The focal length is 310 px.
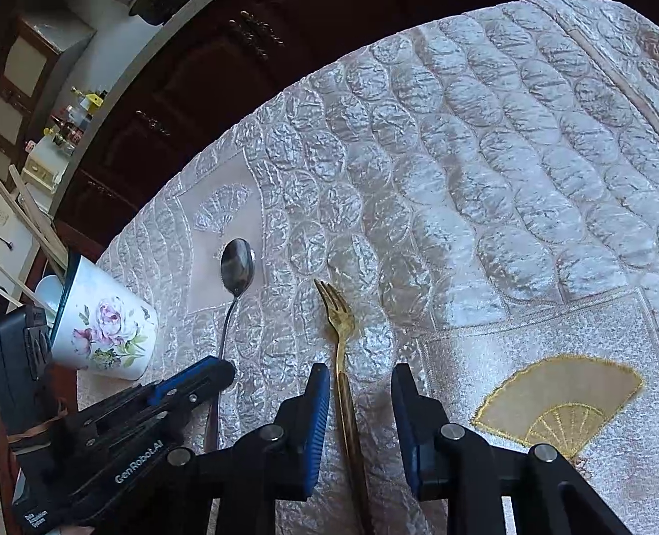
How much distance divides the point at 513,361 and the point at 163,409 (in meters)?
0.173

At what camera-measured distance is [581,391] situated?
81mm

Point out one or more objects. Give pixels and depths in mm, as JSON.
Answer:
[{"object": "gold fork", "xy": [347, 392], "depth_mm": 139}, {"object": "quilted tablecloth", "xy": [502, 192], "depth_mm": 143}, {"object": "floral utensil holder", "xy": [103, 329], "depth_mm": 232}]

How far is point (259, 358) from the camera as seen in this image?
0.183 meters

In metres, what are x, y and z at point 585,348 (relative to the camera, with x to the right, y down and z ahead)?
(0.100, 0.029, 0.087)

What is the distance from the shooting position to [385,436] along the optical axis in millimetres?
119

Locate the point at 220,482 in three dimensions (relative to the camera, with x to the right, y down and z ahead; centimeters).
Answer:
(-3.0, 5.4, 6.2)

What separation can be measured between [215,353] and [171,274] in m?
0.139

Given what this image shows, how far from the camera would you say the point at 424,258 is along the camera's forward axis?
0.151 meters

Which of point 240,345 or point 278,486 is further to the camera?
point 240,345

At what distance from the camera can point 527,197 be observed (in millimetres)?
133

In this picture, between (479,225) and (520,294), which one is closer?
(520,294)

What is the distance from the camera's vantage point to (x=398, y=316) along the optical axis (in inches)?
5.68

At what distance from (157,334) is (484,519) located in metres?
0.325

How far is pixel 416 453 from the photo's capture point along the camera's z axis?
69mm

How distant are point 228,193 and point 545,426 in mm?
283

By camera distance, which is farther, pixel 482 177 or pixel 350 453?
pixel 482 177

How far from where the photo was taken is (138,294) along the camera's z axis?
1.124 ft
